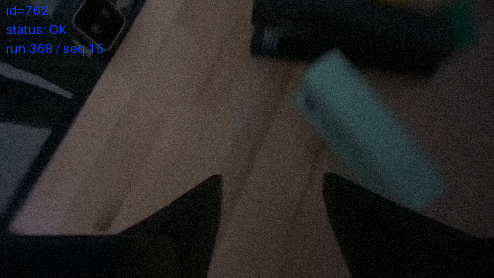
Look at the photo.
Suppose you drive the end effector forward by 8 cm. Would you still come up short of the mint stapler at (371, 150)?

no

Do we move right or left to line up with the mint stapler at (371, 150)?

right

